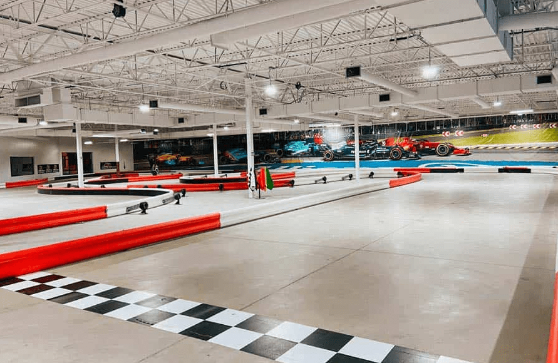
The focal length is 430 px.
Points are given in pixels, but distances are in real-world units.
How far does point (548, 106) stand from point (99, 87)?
2205cm

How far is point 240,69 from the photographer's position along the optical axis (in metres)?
13.0

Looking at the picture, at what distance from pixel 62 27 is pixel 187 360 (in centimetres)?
821

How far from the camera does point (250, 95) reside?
1400 cm

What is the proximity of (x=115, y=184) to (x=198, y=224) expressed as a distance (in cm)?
1575

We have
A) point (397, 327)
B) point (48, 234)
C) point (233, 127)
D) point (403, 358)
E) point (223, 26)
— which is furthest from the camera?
point (233, 127)

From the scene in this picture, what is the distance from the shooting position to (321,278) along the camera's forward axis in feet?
14.6

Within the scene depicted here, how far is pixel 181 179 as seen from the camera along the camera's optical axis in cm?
1970

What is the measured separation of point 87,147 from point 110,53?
28.3 metres

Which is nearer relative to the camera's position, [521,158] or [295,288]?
[295,288]

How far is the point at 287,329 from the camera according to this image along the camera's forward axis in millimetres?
3139

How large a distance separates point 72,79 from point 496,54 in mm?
12437

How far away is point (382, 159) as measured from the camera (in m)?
28.2

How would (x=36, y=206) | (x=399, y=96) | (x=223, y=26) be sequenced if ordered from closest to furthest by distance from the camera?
(x=223, y=26), (x=36, y=206), (x=399, y=96)

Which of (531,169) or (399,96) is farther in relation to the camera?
(531,169)

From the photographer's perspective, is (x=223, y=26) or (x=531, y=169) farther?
(x=531, y=169)

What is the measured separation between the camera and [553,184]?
1533 centimetres

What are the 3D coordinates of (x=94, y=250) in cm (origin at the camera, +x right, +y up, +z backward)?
(-244, -91, -574)

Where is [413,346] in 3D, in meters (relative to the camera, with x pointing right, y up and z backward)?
(0.88, -1.07, -2.81)

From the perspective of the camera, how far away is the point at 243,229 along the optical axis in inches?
301

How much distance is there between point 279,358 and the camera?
8.85 feet

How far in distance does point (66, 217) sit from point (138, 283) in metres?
5.30

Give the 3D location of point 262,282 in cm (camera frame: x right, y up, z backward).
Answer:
(-16, -102, -436)
